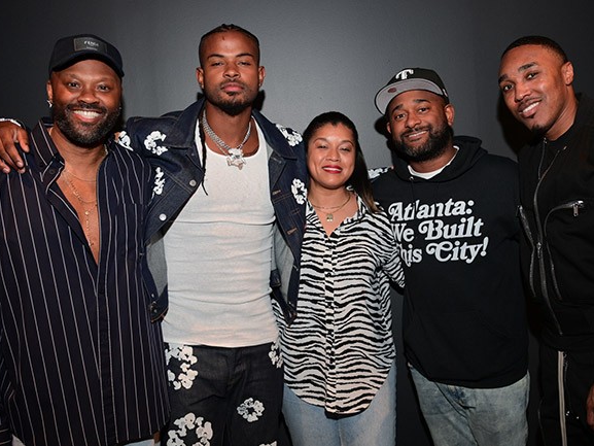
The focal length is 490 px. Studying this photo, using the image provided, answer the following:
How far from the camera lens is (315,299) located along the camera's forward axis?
7.20 feet

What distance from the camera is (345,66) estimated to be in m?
2.76

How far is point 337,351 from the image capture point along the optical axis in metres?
2.14

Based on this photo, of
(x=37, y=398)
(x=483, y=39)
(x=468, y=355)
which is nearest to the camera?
(x=37, y=398)

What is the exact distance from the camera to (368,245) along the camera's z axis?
2225 mm

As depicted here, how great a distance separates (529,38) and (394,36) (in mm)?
859

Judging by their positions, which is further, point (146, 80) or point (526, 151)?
point (146, 80)

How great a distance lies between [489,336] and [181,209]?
148 centimetres

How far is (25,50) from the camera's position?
2.69 m

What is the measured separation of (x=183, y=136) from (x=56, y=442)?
127 cm

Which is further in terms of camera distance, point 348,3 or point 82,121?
point 348,3

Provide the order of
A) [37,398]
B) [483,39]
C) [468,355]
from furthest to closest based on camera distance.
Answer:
[483,39], [468,355], [37,398]

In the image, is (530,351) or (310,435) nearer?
(310,435)

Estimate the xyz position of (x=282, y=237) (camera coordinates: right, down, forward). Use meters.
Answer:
(-0.07, 0.07, 2.31)

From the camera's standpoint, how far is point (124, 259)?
1.84 metres

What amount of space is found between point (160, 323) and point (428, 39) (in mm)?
2074

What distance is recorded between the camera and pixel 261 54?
2.75m

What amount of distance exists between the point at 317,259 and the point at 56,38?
1876mm

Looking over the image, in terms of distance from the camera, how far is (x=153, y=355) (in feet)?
6.27

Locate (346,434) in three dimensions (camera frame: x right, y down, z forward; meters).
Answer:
(0.23, 0.96, 2.21)

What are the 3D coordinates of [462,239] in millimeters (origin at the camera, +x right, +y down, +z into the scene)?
(764, 76, 2208)

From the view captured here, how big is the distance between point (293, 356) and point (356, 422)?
404 millimetres

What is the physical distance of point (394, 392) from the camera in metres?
2.26
